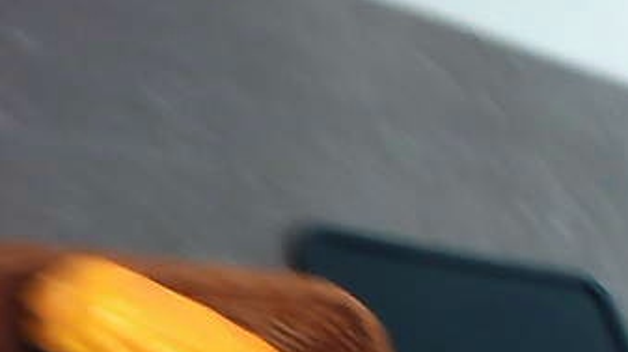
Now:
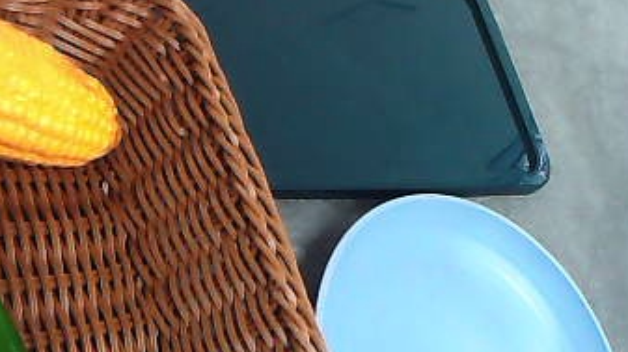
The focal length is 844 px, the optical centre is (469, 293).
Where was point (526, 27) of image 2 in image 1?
out of view
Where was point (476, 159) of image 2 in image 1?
out of view
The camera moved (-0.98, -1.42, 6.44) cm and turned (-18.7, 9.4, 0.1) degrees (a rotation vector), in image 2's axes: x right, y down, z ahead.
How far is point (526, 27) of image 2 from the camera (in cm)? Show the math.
Match in image 1: out of view, so can't triangulate
Estimated depth ≈ 62.4 cm
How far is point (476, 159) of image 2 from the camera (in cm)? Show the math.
Match in image 1: out of view, so can't triangulate
Estimated depth ≈ 51.7 cm
